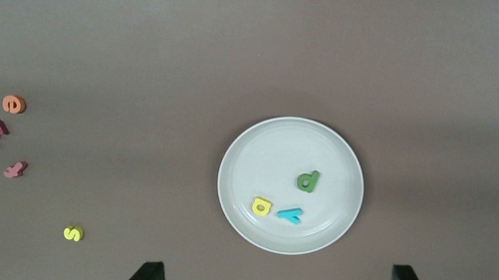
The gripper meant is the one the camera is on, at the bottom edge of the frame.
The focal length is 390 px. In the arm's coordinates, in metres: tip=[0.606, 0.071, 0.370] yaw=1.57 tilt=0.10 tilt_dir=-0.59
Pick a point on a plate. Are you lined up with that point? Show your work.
Plate: at (276, 151)
Spot straight below the gripper: (310, 126)
Gap right in the picture ~ -0.049 m
Gap up in the picture ~ -0.039 m
Picture right, in the arm's axes = (cos(yaw), sin(yaw)) = (cos(1.57), sin(1.57)) = (0.001, 1.000)
Picture up, in the arm's axes = (-sin(yaw), cos(yaw)) = (-1.000, 0.001)
Move = gap right * picture right + gap up * picture up = -0.049 * (0.001, 1.000) + (-0.039) * (-1.000, 0.001) = (0.039, -0.049) m
New position = tip + move = (0.606, 0.071) + (0.039, -0.049) = (0.645, 0.022) m
Distance to move = sqrt(0.039**2 + (-0.049)**2) = 0.063 m
Lined up (within 0.02 m)? 0.063 >= 0.02, so no
